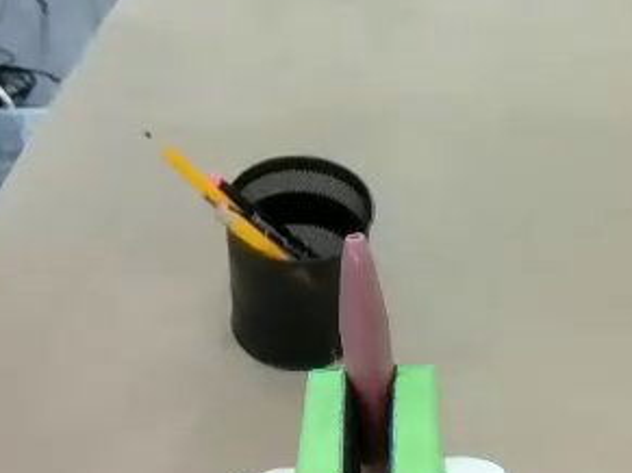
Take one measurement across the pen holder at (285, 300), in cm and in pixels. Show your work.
Physical span ≈ 12.4 cm
Opposite edges: (289, 367), (306, 157)
Span in pixels = √((306 − 289)² + (367 − 157)²) = 211 px
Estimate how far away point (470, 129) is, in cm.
64.7
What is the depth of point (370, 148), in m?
0.619
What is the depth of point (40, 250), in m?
0.514
